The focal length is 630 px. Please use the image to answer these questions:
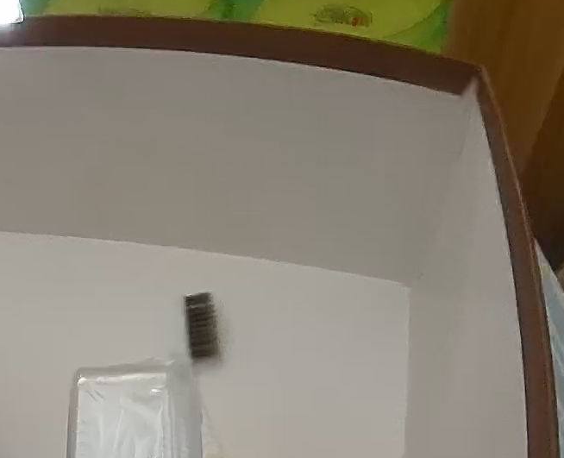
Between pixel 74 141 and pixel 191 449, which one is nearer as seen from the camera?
pixel 191 449

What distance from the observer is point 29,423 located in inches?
8.92

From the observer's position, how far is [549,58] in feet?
2.033

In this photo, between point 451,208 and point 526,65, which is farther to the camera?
point 526,65

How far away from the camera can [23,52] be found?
21.5 cm

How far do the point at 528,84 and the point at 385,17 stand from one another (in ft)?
1.075

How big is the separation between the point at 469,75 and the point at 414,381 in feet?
0.392

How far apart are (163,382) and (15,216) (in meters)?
0.190

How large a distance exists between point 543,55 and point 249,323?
19.97 inches

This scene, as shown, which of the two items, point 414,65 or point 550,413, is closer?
point 550,413

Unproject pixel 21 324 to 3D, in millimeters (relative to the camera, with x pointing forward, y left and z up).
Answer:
(257, 110, -39)

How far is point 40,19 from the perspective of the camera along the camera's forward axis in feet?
0.691

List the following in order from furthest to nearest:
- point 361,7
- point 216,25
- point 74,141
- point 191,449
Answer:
point 361,7, point 74,141, point 216,25, point 191,449

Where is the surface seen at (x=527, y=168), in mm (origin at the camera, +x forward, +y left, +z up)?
(736, -294, 84)

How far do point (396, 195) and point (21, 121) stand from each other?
0.484 feet

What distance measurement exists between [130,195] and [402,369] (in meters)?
0.134

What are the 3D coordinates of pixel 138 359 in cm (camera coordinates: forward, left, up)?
(25.1, 5.8, -5.2)

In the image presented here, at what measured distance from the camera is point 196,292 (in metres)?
0.275

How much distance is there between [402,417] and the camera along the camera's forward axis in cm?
24.5

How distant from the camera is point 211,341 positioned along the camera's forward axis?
0.817 feet

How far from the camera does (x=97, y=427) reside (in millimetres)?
117

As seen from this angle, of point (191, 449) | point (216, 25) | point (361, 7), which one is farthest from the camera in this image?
point (361, 7)

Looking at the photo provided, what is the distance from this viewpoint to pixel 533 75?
2.075ft
